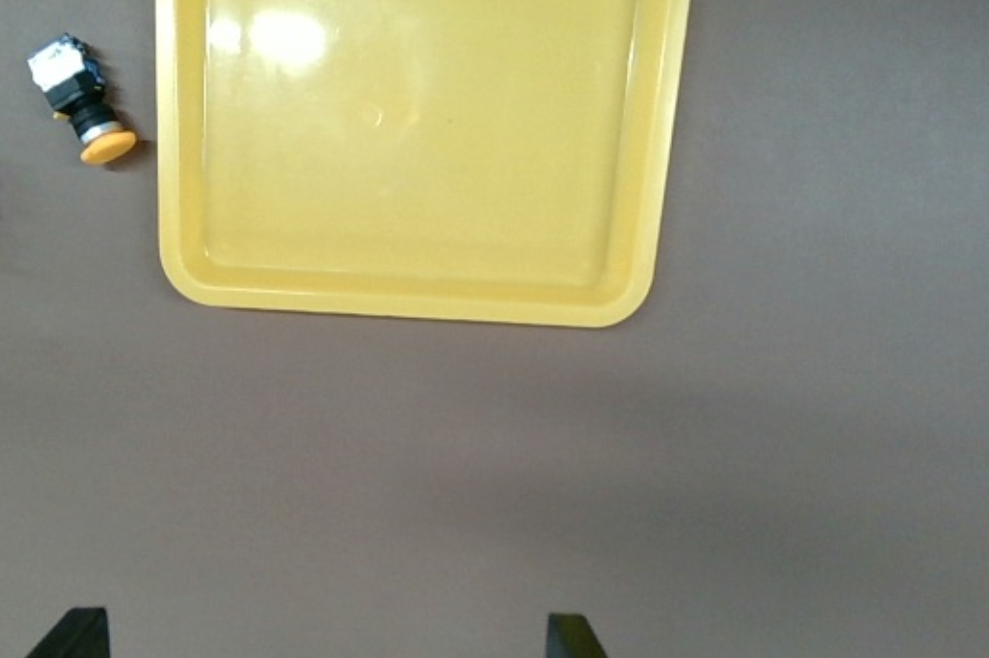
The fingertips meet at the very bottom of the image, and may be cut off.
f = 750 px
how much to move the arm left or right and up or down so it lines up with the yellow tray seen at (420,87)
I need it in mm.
39 mm right and 201 mm up.
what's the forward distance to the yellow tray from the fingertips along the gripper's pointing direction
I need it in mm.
359 mm.
